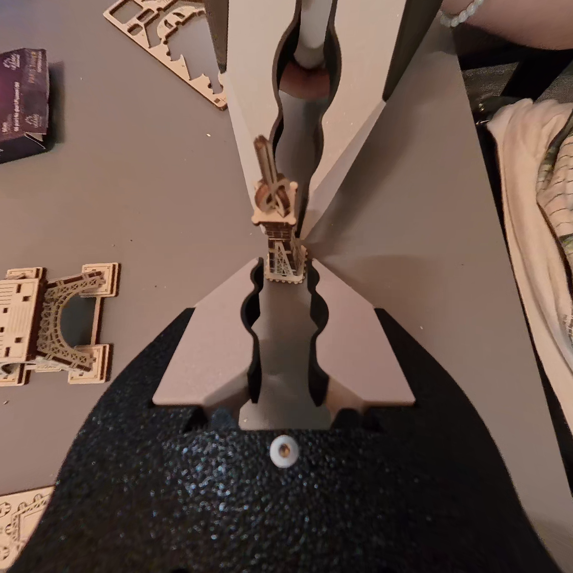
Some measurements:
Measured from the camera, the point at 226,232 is 18 centimetres away.
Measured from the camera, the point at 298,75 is 14 centimetres away.
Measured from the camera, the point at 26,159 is 20 centimetres away.
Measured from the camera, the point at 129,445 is 5 centimetres away.
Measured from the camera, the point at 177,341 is 8 centimetres away.
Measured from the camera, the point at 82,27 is 23 centimetres away.
